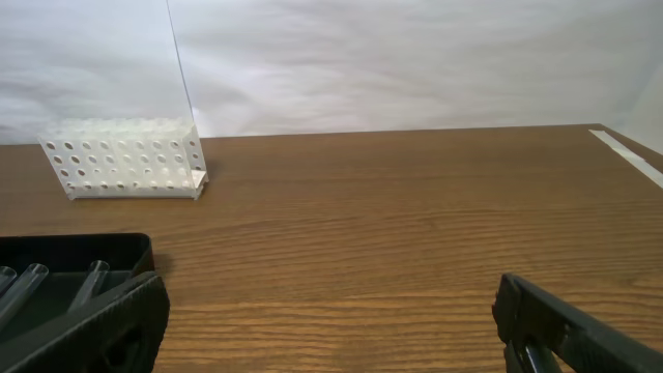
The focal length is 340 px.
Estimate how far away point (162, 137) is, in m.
0.41
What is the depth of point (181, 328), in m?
0.28
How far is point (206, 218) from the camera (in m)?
0.41
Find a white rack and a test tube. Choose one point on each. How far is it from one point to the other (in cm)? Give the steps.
White rack: pixel (120, 159), depth ~ 42.6 cm
Test tube: pixel (24, 286), depth ~ 30.7 cm
Difference across the image ~ 12.8 cm
Depth difference = 42.6 - 30.7 = 11.9 cm
Straight-line distance = sqrt(difference across the image**2 + depth difference**2) = sqrt(12.8**2 + 11.9**2) = 17.5 cm
